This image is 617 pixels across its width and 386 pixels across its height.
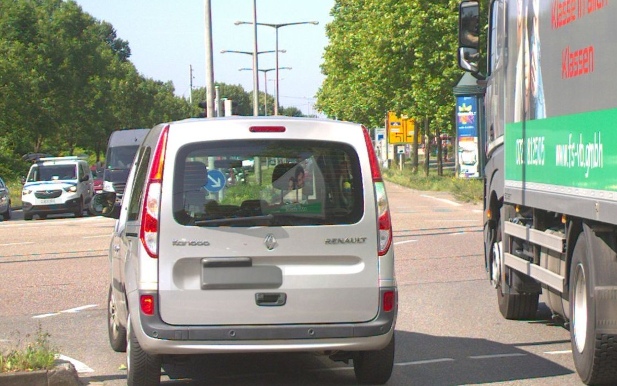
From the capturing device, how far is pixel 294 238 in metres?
11.7

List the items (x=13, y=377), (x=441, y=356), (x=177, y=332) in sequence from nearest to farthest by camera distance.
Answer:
(x=177, y=332) < (x=13, y=377) < (x=441, y=356)

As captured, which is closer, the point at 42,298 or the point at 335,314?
the point at 335,314

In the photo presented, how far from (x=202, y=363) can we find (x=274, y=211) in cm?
107

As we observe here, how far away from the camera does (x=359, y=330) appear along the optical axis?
11.8 metres

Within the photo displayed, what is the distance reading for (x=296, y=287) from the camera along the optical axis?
38.3 ft

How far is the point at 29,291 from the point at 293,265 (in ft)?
35.8

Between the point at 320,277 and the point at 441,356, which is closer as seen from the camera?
the point at 320,277

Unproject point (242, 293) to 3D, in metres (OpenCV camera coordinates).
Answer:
(-0.41, 0.62, 11.81)

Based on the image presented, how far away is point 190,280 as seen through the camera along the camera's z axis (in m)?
11.6

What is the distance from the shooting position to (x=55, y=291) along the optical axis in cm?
2211

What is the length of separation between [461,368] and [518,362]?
1.69 ft

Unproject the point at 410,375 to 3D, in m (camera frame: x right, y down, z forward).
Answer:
(0.65, 1.15, 12.06)

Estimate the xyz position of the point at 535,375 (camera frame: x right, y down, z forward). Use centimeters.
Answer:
(158, 126, 1320)

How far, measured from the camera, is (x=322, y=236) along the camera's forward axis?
38.4 feet

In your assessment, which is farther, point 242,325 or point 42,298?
point 42,298

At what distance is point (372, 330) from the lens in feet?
38.5

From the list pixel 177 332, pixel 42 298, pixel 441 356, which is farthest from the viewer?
pixel 42 298

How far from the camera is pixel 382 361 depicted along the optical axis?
12.3 metres

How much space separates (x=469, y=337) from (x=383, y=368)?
3677 millimetres

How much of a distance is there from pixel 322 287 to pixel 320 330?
26cm

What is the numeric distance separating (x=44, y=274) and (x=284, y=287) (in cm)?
1397

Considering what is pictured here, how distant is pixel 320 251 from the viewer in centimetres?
1173
